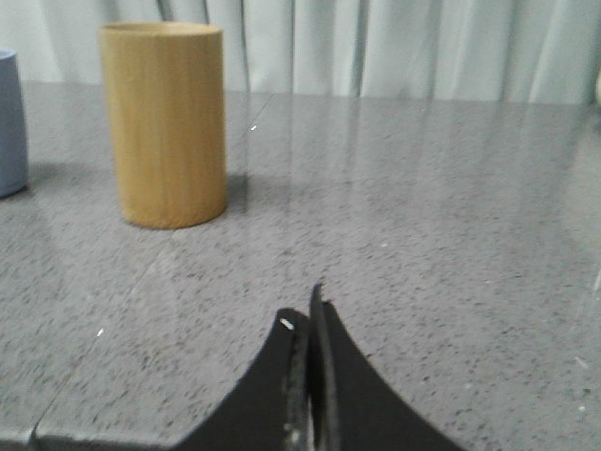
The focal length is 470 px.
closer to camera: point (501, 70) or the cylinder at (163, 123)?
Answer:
The cylinder at (163, 123) sits closer.
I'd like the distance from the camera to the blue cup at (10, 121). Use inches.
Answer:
About 14.1 in.
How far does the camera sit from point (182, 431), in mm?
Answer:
190 mm from the camera.
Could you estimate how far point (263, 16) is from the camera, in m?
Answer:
About 0.700 m.
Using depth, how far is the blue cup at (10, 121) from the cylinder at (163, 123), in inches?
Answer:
Just about 5.7 in.
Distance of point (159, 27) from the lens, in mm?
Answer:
About 344 mm from the camera.
